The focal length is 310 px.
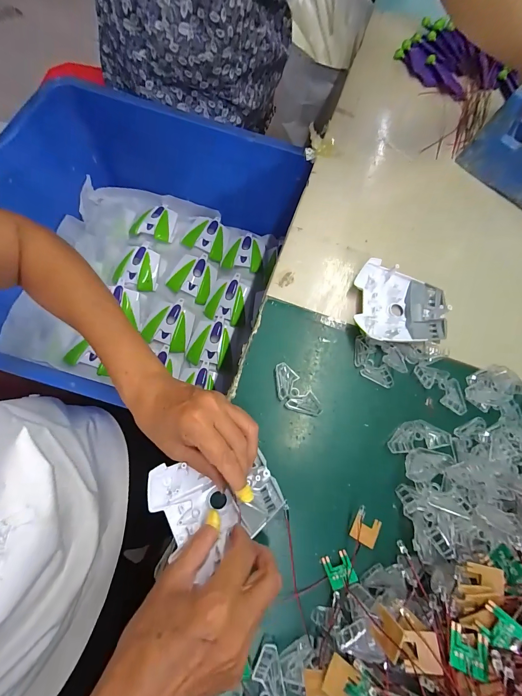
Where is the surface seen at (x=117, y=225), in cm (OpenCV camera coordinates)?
(-31.3, -26.7, 67.5)

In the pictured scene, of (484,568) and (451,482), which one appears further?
(451,482)

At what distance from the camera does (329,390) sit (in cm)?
34.7

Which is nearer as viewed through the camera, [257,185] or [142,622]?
[142,622]

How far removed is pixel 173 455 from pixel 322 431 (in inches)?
6.03

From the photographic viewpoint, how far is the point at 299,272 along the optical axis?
391mm

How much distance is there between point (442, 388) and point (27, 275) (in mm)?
458

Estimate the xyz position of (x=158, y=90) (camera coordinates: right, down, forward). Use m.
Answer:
(-0.174, -0.437, 0.528)

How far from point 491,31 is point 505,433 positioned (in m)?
0.465

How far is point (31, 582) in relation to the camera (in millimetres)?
295

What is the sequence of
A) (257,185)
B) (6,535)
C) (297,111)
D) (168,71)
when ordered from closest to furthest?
(6,535), (168,71), (257,185), (297,111)

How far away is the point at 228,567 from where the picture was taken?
0.732 ft

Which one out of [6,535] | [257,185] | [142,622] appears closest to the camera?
[142,622]

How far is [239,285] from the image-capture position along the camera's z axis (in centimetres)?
64.8

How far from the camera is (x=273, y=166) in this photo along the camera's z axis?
56.0cm

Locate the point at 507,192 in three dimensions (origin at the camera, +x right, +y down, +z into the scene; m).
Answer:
(0.350, -0.221, 0.442)

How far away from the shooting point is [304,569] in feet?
0.948

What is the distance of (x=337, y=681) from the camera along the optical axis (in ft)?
0.790

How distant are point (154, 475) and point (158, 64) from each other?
59.6 cm

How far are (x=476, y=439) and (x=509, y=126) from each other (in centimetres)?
41.4

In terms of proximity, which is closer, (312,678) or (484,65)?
(312,678)

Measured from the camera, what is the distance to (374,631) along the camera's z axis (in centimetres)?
24.8

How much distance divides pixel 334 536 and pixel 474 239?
45.6 cm
